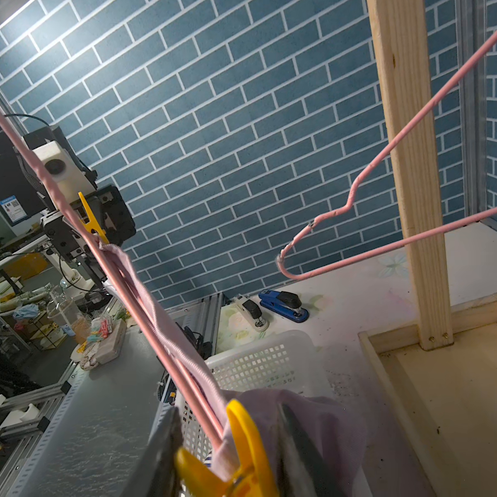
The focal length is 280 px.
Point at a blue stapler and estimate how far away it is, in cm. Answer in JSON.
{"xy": [283, 302], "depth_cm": 69.4}
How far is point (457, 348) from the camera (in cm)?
47.2
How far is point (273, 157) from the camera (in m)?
0.718
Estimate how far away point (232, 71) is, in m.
0.636
